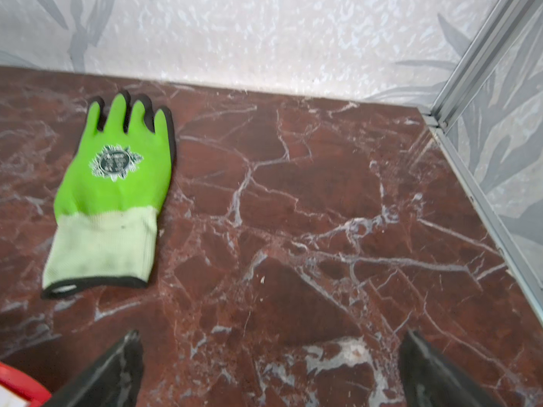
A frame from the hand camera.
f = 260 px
- Along the approach vector, what's the offset from the TCP to the green glove at <113, 162>?
- 185 mm
- What side-to-side motion aligns the claw with the green glove at <113, 162>?
- 161 mm left
